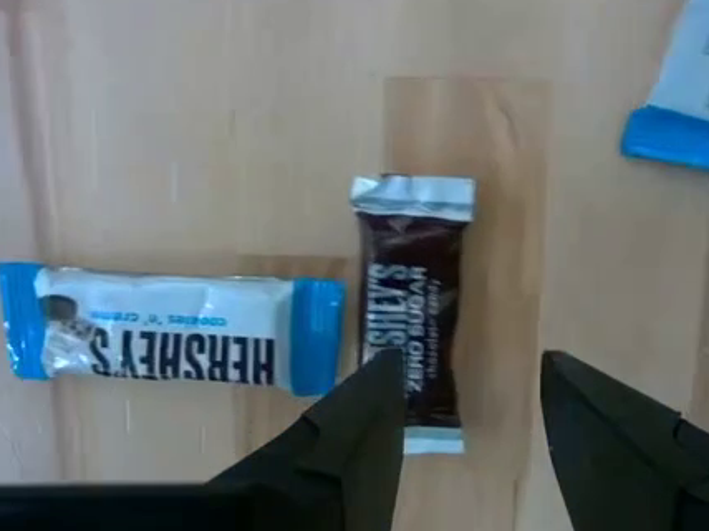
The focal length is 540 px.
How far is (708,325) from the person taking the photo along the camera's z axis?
13.3 centimetres

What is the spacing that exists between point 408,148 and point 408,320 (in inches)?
1.79

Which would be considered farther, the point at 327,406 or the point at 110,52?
the point at 110,52

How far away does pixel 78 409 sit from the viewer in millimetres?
172

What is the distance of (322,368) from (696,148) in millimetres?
111

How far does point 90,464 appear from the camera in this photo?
0.570 ft

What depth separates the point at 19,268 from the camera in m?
0.16

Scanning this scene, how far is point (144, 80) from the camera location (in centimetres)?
15.3

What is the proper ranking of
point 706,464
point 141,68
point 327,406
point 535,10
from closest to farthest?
point 706,464 < point 327,406 < point 535,10 < point 141,68

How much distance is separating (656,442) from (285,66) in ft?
0.41

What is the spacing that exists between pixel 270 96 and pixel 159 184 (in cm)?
4.0

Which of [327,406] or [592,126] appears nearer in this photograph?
[327,406]

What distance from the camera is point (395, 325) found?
0.14 metres

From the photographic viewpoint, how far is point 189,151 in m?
0.15

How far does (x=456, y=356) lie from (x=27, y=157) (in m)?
0.13

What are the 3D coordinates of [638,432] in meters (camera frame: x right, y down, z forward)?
(0.037, 0.022, 0.065)

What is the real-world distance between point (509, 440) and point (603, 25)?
11.4 cm

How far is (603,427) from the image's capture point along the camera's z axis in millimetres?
72

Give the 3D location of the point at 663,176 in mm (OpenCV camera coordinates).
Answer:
(80, -23, 130)

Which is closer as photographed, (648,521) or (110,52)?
(648,521)

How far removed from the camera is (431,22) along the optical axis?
137mm

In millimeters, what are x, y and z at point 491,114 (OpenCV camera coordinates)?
(36, -39, 137)

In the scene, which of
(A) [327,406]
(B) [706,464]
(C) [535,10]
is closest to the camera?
(B) [706,464]
